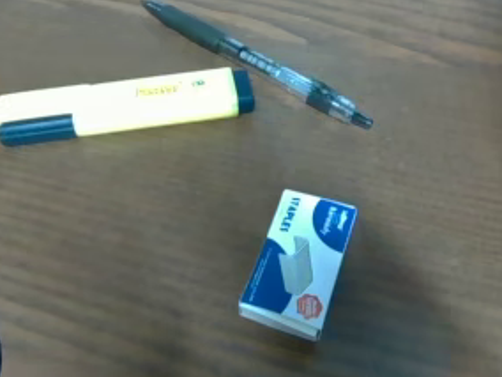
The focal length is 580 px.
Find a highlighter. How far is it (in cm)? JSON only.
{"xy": [195, 96], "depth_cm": 26.7}
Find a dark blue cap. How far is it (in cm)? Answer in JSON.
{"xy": [43, 130], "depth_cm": 25.6}
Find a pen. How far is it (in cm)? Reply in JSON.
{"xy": [313, 92], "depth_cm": 28.0}
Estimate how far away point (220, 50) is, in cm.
30.1
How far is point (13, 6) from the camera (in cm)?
32.4
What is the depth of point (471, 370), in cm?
20.6
